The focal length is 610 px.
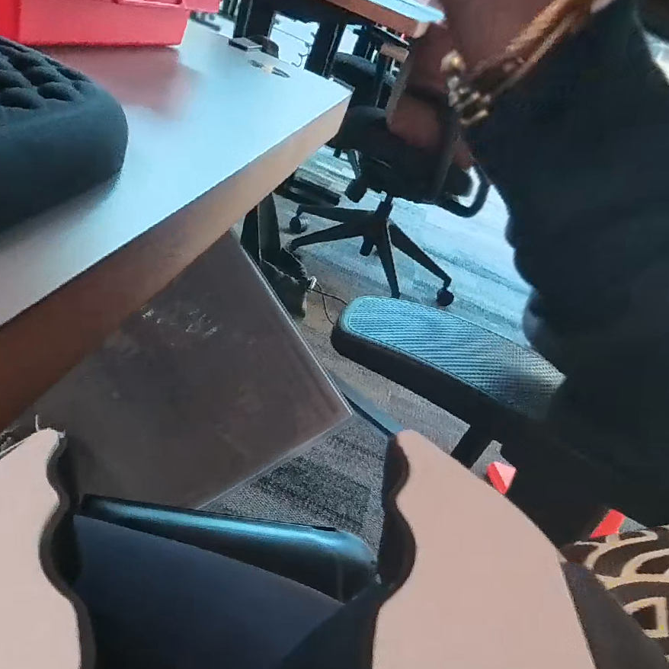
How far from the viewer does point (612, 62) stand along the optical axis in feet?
0.94

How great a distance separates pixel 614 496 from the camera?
1.143 ft

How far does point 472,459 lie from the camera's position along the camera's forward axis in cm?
71.3

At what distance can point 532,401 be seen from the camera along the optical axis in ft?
1.16

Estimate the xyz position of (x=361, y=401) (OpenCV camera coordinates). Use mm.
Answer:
(62, 189, 1627)

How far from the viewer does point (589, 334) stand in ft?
1.11

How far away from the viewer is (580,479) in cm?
35.3

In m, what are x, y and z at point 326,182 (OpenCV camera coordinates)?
(-0.074, -0.687, 3.303)

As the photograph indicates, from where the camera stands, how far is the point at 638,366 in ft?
1.10

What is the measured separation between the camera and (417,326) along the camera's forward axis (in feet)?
1.24

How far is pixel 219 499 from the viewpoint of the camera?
1112mm

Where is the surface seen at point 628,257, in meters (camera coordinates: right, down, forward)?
(0.128, -0.027, 0.319)
